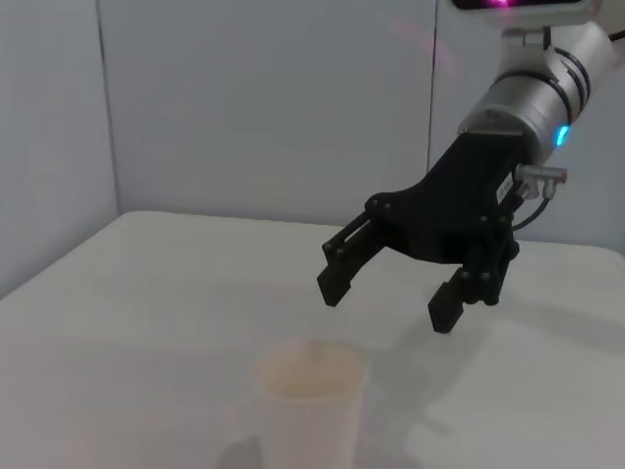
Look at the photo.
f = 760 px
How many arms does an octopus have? It has eight arms.
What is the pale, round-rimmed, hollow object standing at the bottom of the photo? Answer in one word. Cup
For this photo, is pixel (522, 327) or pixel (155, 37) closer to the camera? Pixel (522, 327) is closer.
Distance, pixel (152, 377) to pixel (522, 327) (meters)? Roughly 0.332 metres.
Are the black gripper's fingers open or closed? They are open.
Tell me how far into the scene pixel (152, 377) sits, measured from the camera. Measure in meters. Looks like 0.596 metres.
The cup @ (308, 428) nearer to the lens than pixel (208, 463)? yes
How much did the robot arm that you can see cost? I can't tell from the photo.
